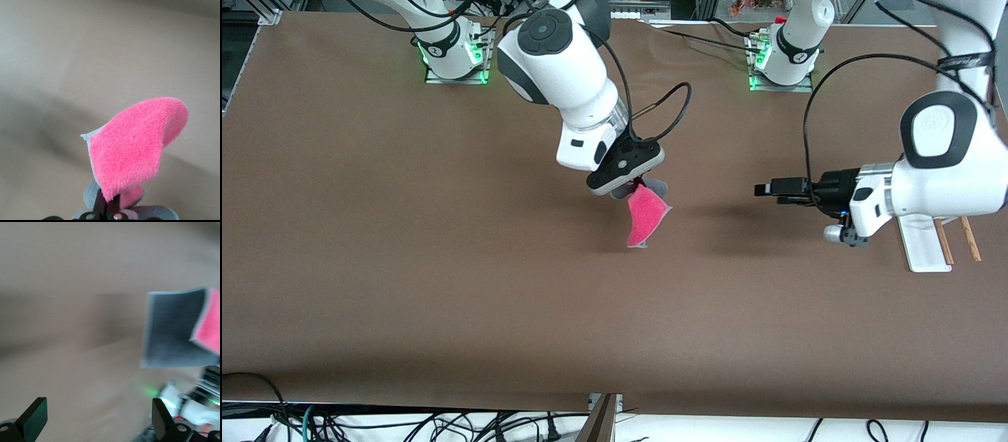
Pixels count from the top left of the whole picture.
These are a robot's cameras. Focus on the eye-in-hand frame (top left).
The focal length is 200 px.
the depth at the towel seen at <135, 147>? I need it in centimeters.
15.4
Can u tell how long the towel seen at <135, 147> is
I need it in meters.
0.093
